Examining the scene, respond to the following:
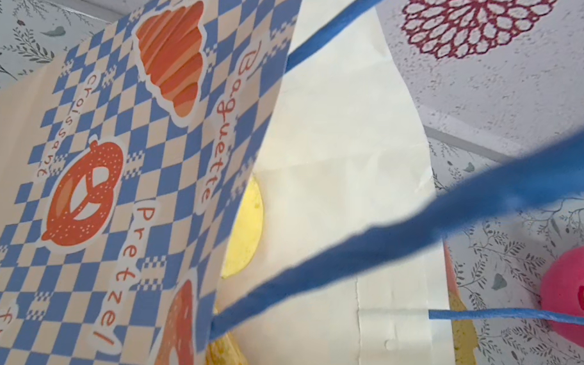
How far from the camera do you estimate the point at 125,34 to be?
0.637ft

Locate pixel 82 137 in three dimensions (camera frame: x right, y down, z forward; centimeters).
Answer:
(-9.6, -2.0, 18.3)

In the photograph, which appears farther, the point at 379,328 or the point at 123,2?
the point at 123,2

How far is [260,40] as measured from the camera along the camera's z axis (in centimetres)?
14.0

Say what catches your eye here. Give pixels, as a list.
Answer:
- blue cord handle [508,313]

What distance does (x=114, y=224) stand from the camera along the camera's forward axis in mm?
152

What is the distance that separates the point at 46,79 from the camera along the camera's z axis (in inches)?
8.70

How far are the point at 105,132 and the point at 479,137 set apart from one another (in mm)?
716

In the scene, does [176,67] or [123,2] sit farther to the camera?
[123,2]

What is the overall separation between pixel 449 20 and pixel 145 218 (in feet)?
1.845

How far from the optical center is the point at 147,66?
17.8 centimetres

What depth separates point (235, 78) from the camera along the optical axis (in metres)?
0.141

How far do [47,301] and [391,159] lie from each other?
0.222 m

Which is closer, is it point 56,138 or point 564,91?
point 56,138

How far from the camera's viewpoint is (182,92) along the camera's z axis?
16.1 cm

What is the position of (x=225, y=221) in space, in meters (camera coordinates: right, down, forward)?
(-0.017, 0.009, 0.105)

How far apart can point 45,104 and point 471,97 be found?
0.647 metres

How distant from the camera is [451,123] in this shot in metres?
0.764
